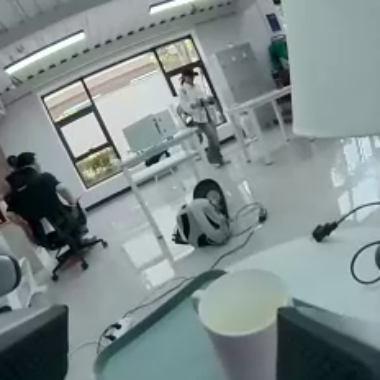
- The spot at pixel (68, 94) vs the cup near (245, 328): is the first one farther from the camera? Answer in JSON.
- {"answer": true}
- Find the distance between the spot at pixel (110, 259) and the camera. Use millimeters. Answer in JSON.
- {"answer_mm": 2244}
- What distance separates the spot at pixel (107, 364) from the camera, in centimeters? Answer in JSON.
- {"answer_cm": 29.1}
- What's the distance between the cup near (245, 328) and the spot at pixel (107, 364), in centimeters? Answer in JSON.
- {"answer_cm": 23.4}
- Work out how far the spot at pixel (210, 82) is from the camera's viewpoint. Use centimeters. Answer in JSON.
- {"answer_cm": 471.8}
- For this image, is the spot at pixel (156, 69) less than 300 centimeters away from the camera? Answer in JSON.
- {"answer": false}
